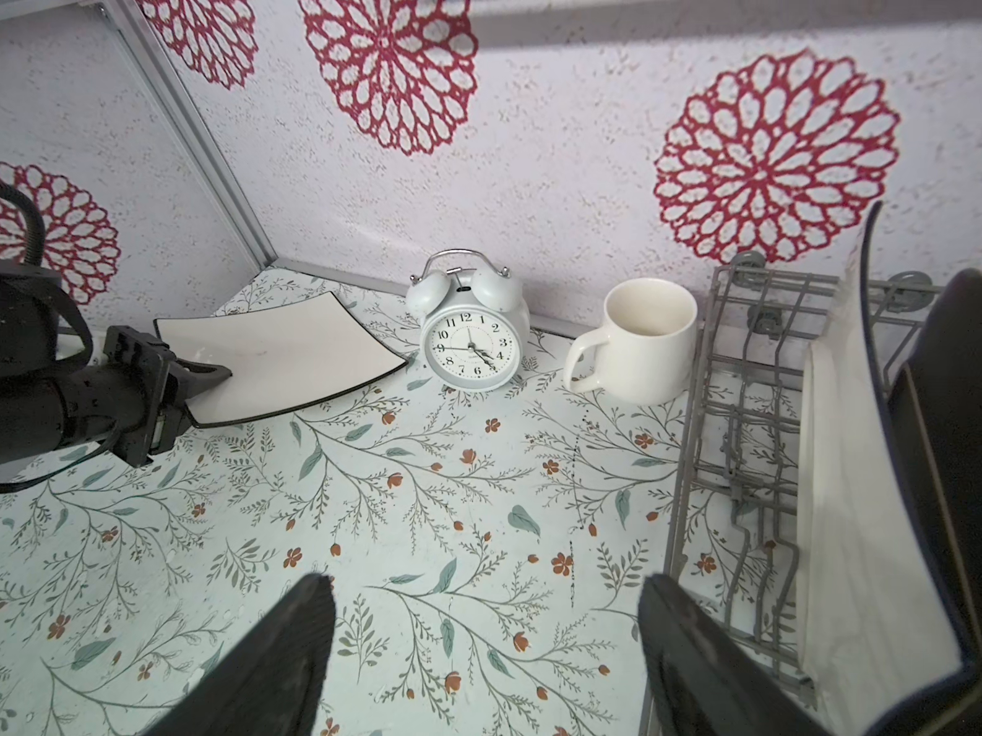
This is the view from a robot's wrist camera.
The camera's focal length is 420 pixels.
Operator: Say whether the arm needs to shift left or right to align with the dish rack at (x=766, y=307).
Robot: Right
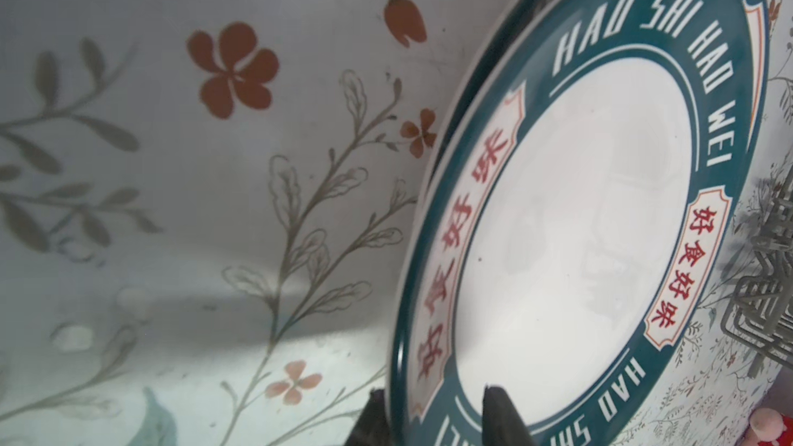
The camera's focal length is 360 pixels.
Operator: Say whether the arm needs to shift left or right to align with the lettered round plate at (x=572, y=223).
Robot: Right
